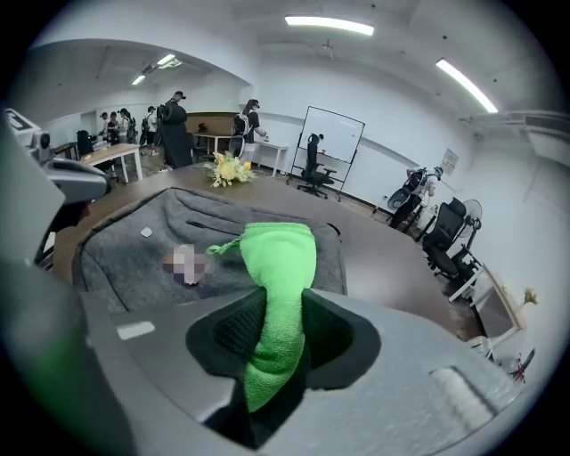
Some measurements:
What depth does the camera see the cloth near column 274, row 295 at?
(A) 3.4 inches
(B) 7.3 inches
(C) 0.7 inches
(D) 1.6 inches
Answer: A
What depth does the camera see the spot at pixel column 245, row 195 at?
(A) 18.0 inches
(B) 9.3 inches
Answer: A
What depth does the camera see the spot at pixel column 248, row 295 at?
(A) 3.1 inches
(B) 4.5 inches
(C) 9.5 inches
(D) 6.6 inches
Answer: A
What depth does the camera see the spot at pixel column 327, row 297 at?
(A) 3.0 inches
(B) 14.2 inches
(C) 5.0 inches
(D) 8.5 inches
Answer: A
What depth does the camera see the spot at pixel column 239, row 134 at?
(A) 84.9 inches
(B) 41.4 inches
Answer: A
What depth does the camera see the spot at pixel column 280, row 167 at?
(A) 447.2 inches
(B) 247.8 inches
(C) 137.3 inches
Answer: C
